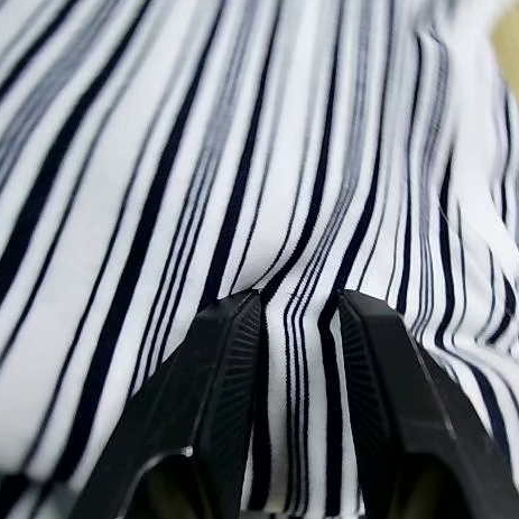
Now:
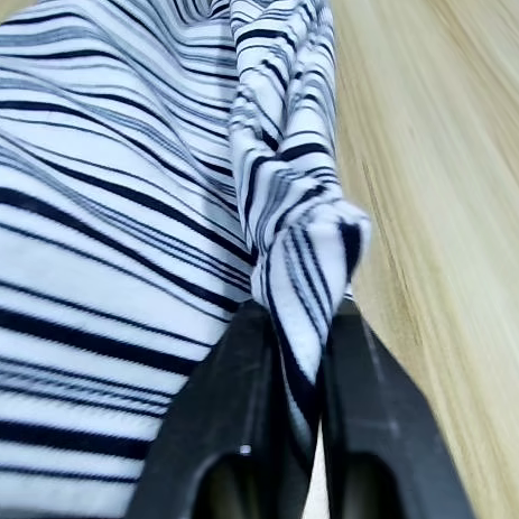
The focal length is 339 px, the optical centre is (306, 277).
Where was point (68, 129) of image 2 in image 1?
out of view
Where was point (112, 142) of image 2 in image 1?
out of view
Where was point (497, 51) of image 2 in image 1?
out of view
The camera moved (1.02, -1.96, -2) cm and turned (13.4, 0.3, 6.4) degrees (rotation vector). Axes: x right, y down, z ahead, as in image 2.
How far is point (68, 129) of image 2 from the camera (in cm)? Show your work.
Match in image 1: out of view, so can't triangulate
Depth ~ 11.5 cm
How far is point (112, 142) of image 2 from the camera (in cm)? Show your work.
Match in image 1: out of view, so can't triangulate
Depth ~ 12.0 cm
